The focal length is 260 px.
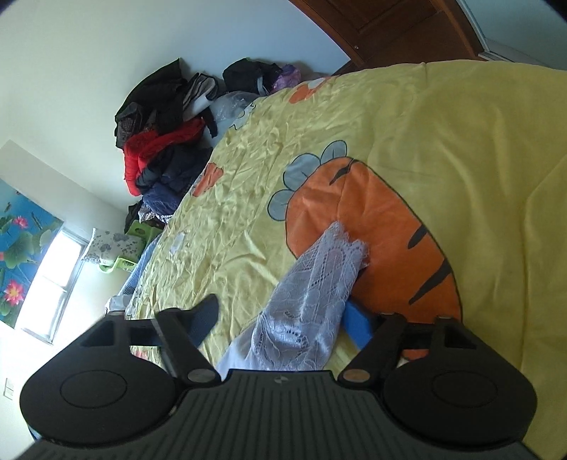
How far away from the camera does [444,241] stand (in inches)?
4.16

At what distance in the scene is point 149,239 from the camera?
2209 mm

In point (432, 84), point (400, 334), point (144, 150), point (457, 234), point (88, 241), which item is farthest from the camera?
point (88, 241)

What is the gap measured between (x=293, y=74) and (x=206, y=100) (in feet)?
1.818

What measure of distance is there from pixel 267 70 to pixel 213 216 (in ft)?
4.822

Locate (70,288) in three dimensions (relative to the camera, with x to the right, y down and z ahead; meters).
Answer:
(-1.948, 0.472, 1.870)

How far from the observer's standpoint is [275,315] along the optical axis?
144mm

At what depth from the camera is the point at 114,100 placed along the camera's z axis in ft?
5.464

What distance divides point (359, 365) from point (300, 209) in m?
0.158

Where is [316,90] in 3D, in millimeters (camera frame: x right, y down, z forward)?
(47, -186, 295)

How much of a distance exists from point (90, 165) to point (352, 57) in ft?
8.428

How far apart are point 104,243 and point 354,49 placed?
2.518 m

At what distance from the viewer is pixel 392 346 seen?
69 mm

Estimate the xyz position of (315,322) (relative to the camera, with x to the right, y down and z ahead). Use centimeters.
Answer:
(1.8, 4.3, 12.8)

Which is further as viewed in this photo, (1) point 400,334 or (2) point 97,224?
(2) point 97,224

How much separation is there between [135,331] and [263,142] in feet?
1.066

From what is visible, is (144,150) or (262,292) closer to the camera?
(262,292)

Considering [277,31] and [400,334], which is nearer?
[400,334]

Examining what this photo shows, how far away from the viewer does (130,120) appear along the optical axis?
1361 mm

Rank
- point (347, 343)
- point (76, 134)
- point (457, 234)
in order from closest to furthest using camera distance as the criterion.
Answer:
point (457, 234) < point (347, 343) < point (76, 134)

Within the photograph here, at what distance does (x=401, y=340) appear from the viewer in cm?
7.5

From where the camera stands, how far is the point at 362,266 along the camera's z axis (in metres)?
0.138

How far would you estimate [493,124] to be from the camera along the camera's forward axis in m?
0.099
